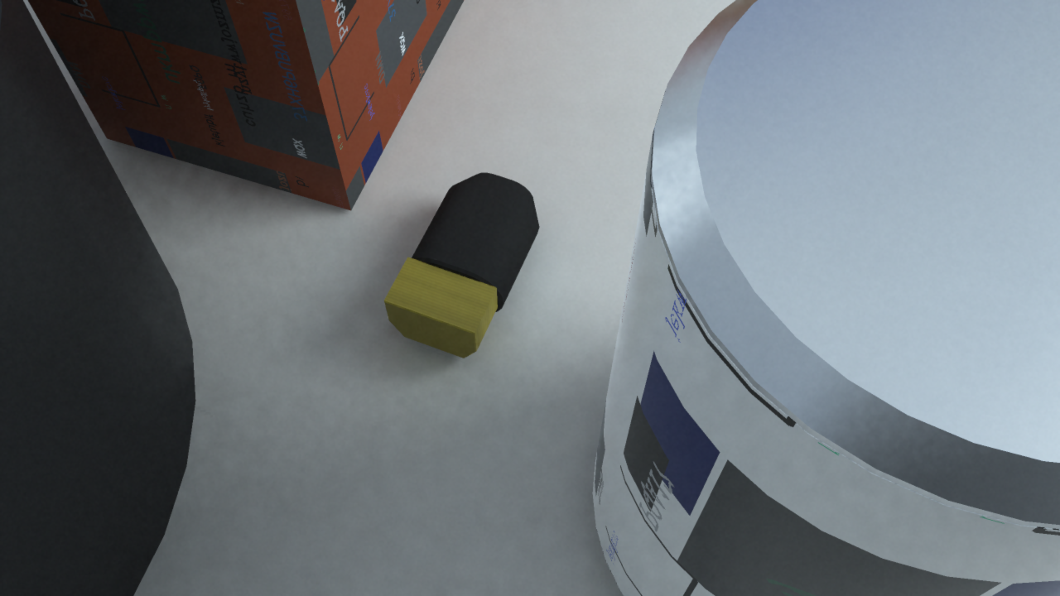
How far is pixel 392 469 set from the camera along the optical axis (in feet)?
0.65

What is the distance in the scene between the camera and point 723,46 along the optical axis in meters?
0.11

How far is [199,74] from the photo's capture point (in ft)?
0.66

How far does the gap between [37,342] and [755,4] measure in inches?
4.11

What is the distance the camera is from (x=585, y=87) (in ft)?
0.82

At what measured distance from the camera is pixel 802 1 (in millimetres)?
110

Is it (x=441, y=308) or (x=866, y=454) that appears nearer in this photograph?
(x=866, y=454)

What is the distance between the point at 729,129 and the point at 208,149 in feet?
0.52

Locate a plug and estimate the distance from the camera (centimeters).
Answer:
(464,264), 20.2 centimeters

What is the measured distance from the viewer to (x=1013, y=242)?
3.68 inches

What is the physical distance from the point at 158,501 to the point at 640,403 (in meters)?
0.11

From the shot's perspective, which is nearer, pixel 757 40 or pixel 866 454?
pixel 866 454

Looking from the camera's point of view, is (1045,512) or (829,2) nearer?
(1045,512)

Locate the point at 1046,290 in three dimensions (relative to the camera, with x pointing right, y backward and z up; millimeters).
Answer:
(48, -91, 1)

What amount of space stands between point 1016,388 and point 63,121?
0.13 meters

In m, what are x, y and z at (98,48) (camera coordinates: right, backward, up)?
(-0.092, -0.207, 0.053)

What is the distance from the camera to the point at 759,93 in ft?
0.34

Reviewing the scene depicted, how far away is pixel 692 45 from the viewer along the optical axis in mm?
111
